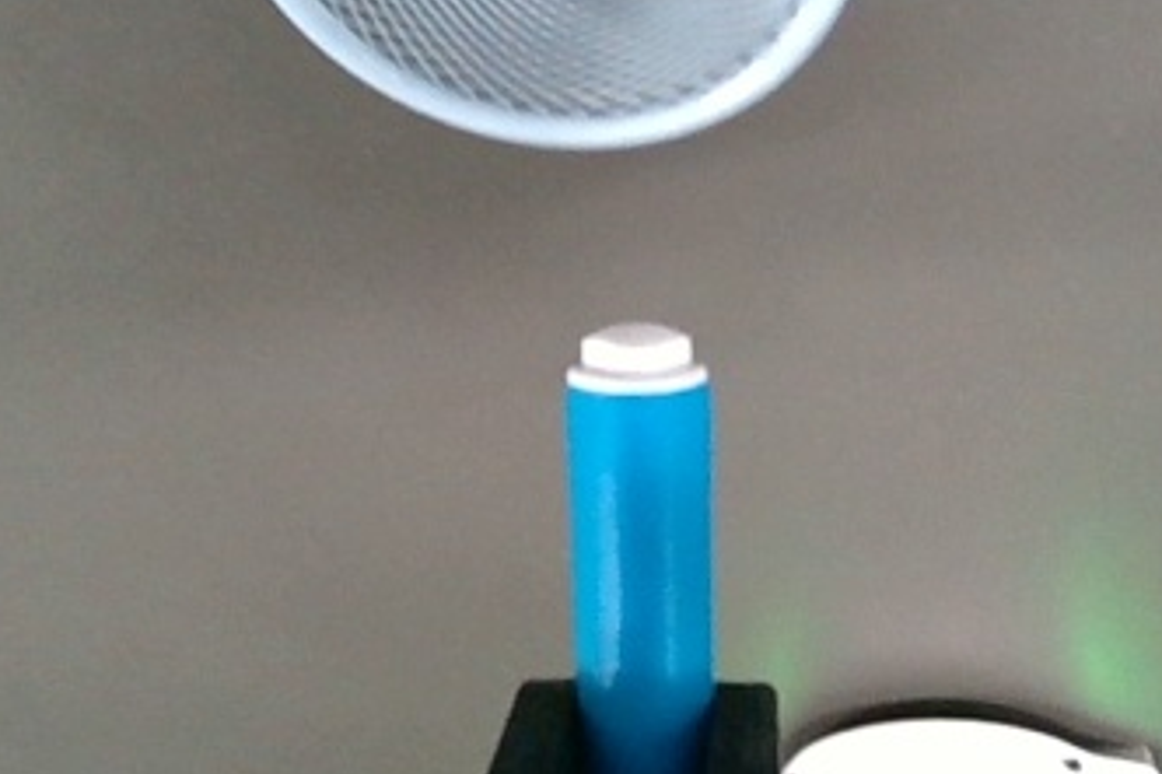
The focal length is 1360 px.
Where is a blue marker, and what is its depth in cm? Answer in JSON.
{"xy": [638, 404], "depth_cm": 14.2}
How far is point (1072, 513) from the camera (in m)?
0.451
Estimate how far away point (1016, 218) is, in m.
0.351
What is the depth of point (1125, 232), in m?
0.352
